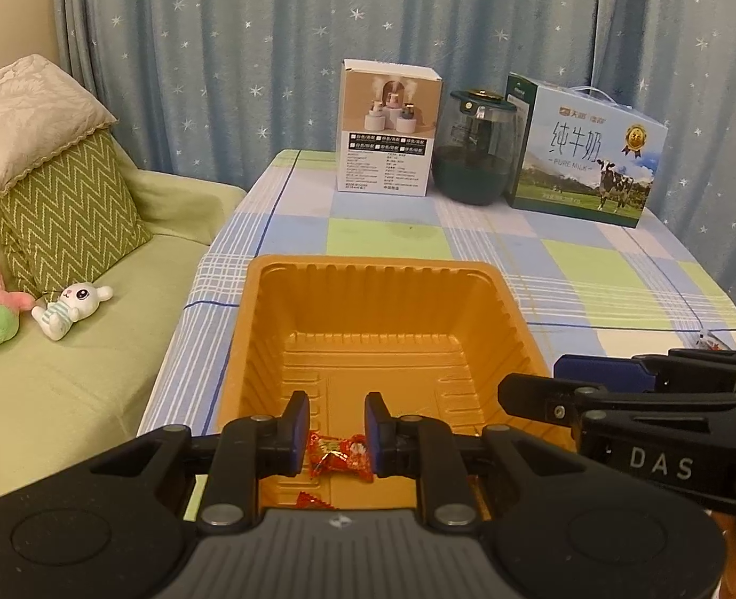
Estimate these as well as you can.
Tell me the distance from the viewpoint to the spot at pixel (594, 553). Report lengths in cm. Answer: Estimated at 4.5 cm.
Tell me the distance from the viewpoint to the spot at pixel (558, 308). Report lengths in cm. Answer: Estimated at 41.4 cm.
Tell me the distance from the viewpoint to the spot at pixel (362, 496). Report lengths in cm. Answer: Estimated at 24.4 cm.
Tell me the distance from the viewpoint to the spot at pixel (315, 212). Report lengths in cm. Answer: Estimated at 51.9 cm.
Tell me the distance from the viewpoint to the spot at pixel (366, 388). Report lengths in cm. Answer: Estimated at 31.3 cm.
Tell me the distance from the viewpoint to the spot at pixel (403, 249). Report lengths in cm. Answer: Estimated at 46.7 cm.
